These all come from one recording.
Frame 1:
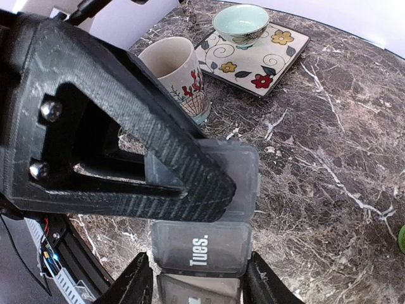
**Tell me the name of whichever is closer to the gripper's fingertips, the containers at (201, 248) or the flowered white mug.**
The containers

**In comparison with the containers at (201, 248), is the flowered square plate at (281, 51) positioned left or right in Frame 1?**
Right

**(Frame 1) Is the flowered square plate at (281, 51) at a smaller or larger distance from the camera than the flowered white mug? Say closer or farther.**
Farther

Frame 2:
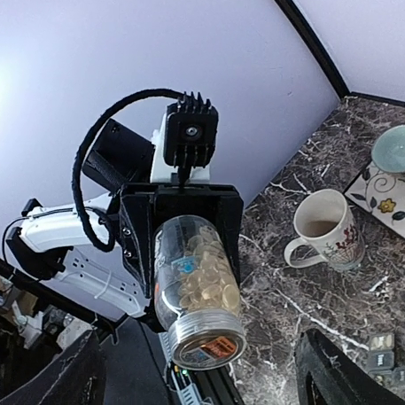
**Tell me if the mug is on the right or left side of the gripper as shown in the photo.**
Right

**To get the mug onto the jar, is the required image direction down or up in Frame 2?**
Down

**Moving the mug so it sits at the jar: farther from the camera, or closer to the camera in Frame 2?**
Closer

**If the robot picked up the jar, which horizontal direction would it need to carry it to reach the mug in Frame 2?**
Right

